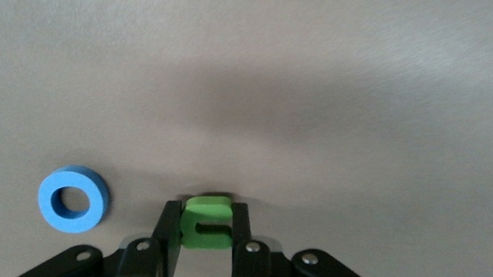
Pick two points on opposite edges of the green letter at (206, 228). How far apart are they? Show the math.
Real span ≈ 2.4 cm
Opposite edges: (206, 196), (206, 249)
Span in the image = 249 - 196 = 53 px
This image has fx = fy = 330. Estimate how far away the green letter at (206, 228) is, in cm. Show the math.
Depth = focal length × real span / span in the image = 330 × 2.4 / 53 = 14.9 cm
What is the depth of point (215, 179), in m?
0.16
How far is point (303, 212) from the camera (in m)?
0.17
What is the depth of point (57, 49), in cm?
15.1
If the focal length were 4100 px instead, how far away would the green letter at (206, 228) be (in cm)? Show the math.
Depth = focal length × real span / span in the image = 4100 × 2.4 / 53 = 185.7 cm
